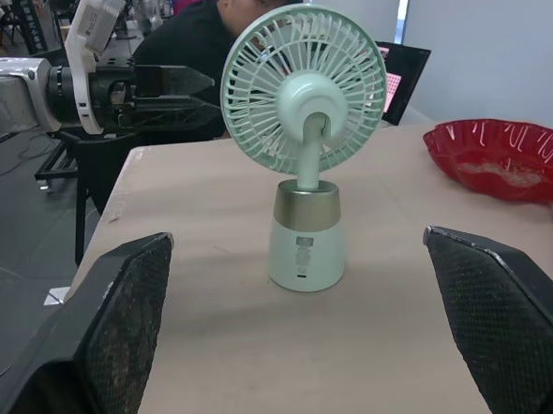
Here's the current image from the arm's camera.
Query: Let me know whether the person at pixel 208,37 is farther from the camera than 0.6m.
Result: yep
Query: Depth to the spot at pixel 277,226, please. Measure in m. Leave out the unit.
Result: 0.340
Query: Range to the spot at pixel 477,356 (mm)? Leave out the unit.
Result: 77
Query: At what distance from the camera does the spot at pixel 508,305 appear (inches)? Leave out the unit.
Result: 2.7
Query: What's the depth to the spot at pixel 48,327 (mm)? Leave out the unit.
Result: 59
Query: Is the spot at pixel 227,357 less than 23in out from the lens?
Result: yep
